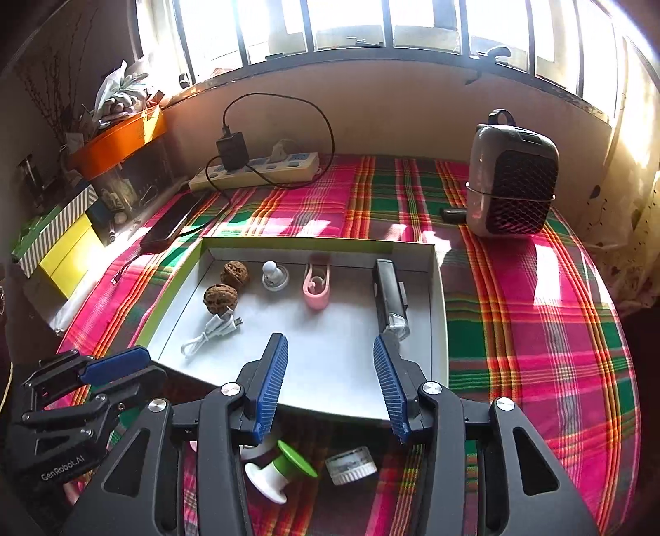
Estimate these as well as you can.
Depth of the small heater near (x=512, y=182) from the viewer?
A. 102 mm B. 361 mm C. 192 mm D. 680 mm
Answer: C.
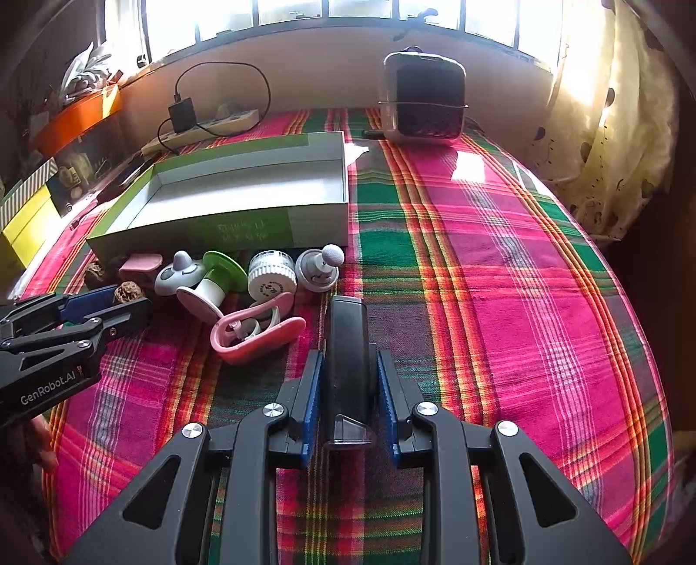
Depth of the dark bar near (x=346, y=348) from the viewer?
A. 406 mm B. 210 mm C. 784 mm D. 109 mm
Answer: D.
